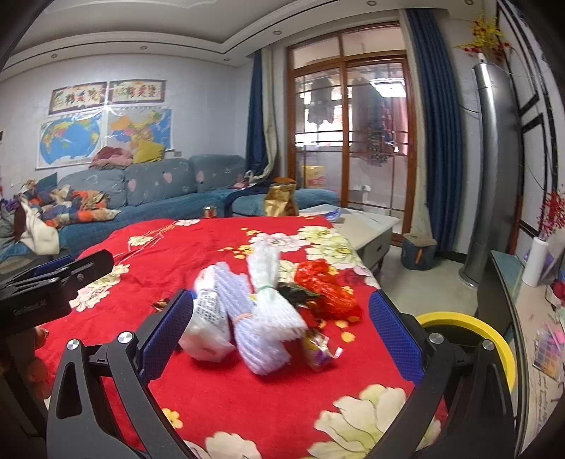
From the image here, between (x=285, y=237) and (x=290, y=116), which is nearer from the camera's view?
(x=285, y=237)

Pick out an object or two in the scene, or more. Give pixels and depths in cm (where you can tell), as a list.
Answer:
- yellow-rimmed bin (491, 335)
- foam nets (263, 314)
- red crumpled bag (325, 290)
- candy wrapper (320, 348): 21.4 cm
- tall silver air conditioner (494, 159)
- low white table (367, 226): 126.5 cm

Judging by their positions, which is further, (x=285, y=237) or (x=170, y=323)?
(x=285, y=237)

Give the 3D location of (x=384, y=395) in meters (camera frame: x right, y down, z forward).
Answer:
(0.103, 0.164, 0.152)

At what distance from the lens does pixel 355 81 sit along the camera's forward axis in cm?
204.3

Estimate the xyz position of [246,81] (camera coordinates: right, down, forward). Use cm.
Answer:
(-57.8, -251.3, 295.8)

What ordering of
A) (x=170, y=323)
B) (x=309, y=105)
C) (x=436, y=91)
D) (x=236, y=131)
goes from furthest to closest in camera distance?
(x=236, y=131) → (x=309, y=105) → (x=436, y=91) → (x=170, y=323)

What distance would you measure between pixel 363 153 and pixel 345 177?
370mm

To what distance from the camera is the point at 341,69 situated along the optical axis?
6.620ft

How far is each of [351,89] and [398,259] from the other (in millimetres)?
2029

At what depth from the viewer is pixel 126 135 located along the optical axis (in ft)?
6.89

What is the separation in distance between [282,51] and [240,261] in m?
3.29

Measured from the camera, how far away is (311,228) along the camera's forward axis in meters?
0.70

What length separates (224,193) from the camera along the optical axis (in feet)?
8.08

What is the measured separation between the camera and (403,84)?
1.69 metres

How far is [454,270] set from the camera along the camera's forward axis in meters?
1.45

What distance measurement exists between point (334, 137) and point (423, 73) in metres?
1.39

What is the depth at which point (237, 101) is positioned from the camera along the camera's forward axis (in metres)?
3.19
